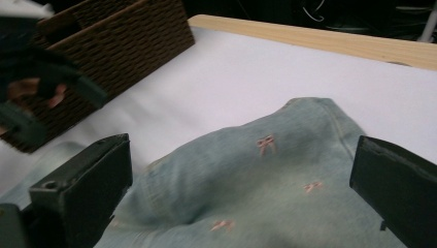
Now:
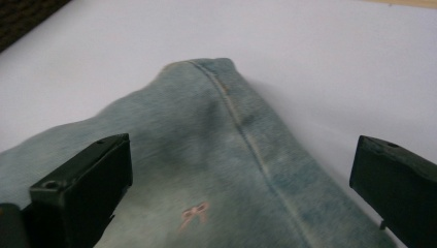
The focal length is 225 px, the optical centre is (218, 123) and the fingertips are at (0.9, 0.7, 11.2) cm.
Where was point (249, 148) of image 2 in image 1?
[347, 152]
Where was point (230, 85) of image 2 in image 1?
[337, 113]
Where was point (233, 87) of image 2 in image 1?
[339, 115]
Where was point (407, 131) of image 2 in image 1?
out of view
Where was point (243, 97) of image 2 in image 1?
[345, 122]
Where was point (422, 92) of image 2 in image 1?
out of view
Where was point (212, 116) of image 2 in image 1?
[326, 130]
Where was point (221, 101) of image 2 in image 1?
[332, 122]
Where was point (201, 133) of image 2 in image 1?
[319, 140]
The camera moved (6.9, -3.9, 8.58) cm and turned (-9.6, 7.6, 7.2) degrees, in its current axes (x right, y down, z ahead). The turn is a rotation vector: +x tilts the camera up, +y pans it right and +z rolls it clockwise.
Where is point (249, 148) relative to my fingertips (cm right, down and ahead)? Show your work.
Match in image 1: (347, 152)
Lens distortion: small
Without the rotation = (347, 152) rotated by (9.6, -7.6, -7.2) degrees = (310, 100)
Shift in x = 310 - 249 = 61 px
Pixels from centre = 310 - 218 = 92 px
Depth = (focal length * move right - pixels from centre * move ahead) / shift = (225 * 6.9 - 92 * 8.58) / 61 = (1552.5 - 789.36) / 61 = 763.14 / 61 = 12.5 cm
Right of the camera = (x - centre x) * depth / focal length = (249 - 218) * 12.5 / 225 = 1.7 cm
Down from the camera = (y - centre y) * depth / focal length = (148 - 123) * 12.5 / 225 = 1.4 cm
From the fingertips = (right, down, depth) - fingertips = (1.7, 1.4, 12.5) - (0.9, 0.7, 11.2) = (0.8, 0.7, 1.3) cm
Between the fingers? maybe
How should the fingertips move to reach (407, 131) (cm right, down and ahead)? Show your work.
Match in image 1: out of view, so can't triangulate
Depth by eye: about 12.9 cm
Right of the camera: about 11.0 cm
Down from the camera: about 0.4 cm
From the fingertips = (right, down, depth) - fingertips = (11.0, 0.4, 12.9) - (0.9, 0.7, 11.2) = (10.1, -0.3, 1.7) cm
Between the fingers? no
